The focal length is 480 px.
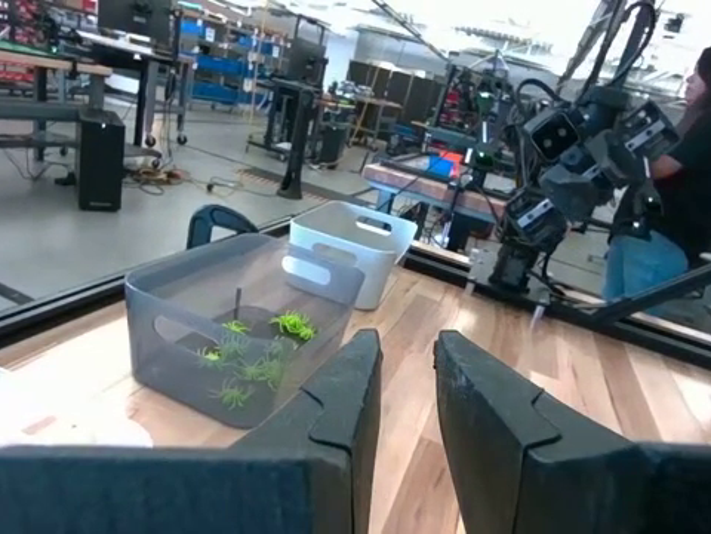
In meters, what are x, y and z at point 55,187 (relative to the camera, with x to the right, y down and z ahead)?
(-2.185, -0.578, 3.534)

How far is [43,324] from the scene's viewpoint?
41.6cm

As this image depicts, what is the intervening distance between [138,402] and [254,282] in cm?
19.9

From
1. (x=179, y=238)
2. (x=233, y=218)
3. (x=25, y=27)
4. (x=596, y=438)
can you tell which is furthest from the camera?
(x=25, y=27)

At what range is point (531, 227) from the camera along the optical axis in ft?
1.78

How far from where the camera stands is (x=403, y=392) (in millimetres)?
448

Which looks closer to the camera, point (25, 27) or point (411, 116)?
point (25, 27)

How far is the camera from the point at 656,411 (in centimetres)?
51.7

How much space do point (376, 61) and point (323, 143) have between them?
0.89 m

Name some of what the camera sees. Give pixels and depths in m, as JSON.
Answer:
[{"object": "person", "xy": [698, 163], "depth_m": 1.521}]

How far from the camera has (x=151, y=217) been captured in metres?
3.41

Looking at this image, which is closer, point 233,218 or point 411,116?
point 233,218

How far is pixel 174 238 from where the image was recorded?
3155mm

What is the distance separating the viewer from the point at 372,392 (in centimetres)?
7.7

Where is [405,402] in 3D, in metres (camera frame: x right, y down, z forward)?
(0.045, 0.122, 0.431)

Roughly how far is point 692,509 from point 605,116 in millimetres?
590

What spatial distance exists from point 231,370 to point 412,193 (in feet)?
5.17

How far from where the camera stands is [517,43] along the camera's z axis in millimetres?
3802
